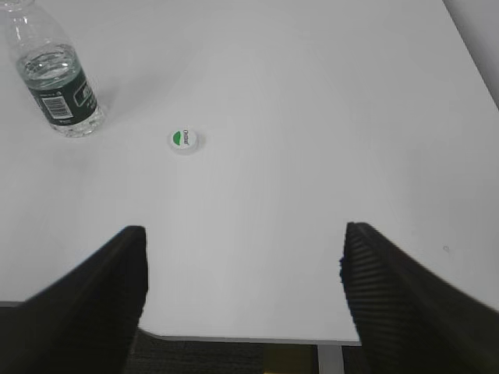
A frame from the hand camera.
With the camera unmoved, the horizontal direction the bottle at (44, 56) must move in to be centred is right.
For the bottle at (44, 56) to get to the white cap at (182, 140), it must be dragged across the image to the right.
Toward the bottle at (44, 56), the white cap at (182, 140) must move in the image in this vertical direction: up.
